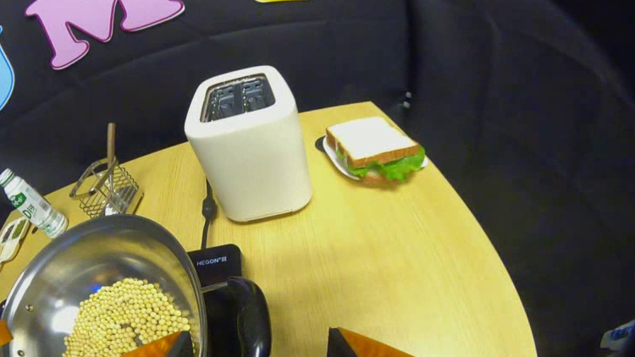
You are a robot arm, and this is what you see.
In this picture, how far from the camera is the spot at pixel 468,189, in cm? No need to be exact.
The spot at pixel 468,189 sits about 82 cm away.

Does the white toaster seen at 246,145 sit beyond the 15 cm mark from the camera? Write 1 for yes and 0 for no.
1

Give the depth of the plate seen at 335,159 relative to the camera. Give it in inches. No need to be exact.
Somewhere near 16 in.

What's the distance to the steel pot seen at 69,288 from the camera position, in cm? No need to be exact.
That's 18 cm.

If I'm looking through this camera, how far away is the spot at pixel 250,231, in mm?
It's 344 mm away.

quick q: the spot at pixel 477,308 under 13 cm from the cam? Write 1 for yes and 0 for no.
0

